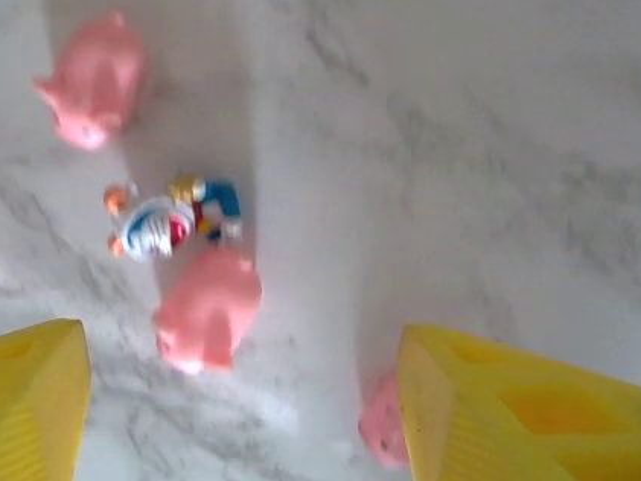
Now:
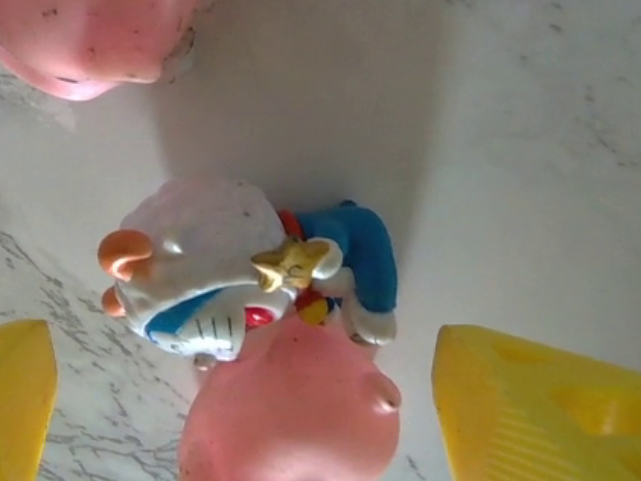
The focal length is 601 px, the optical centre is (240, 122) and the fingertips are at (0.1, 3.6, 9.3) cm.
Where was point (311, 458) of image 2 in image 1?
[214, 297]
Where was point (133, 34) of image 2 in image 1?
[109, 107]
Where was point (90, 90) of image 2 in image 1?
[95, 134]
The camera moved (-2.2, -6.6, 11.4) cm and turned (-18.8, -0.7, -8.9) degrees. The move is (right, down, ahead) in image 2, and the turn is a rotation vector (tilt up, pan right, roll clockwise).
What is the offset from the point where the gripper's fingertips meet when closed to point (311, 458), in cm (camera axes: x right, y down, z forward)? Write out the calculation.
In image 1: (214, 297)
Lens distortion: small
Corrected for the turn = (214, 297) rotated by (18.8, 0.7, 8.9) degrees = (212, 91)
Disparity in y = 91 - 458 = -367 px
Pixels from centre = 91 - 122 = -31 px
Depth = (focal length * move down - pixels from centre * move ahead) / disparity = (601 * (-6.6) - (-31) * 11.4) / (-367) = (-3966.6 - (-353.4)) / (-367) = -3613.2 / (-367) = 9.8 cm
Right of the camera = (x - centre x) * depth / focal length = (311 - 240) * 9.8 / 601 = 1.2 cm
Down from the camera = (y - centre y) * depth / focal length = (458 - 122) * 9.8 / 601 = 5.5 cm
Offset = (right, down, depth) - fingertips = (1.2, 5.5, 9.8) - (0.1, 3.6, 9.3) = (1.1, 1.9, 0.5) cm
Is that point where the fingertips would close? no
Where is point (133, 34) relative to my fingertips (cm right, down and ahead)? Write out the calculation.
In image 1: (109, 107)
Lens distortion: small
Corrected for the turn = (109, 107) rotated by (18.8, 0.7, 8.9) degrees = (128, -120)
Disparity in y = -120 - 34 = -154 px
Pixels from centre = -120 - 122 = -242 px
Depth = (focal length * move down - pixels from centre * move ahead) / disparity = (601 * (-6.6) - (-242) * 11.4) / (-154) = (-3966.6 - (-2758.8)) / (-154) = -1207.8 / (-154) = 7.8 cm
Right of the camera = (x - centre x) * depth / focal length = (133 - 240) * 7.8 / 601 = -1.4 cm
Down from the camera = (y - centre y) * depth / focal length = (34 - 122) * 7.8 / 601 = -1.1 cm
Offset = (right, down, depth) - fingertips = (-1.4, -1.1, 7.8) - (0.1, 3.6, 9.3) = (-1.5, -4.7, -1.5) cm
Is that point where the fingertips would close? no
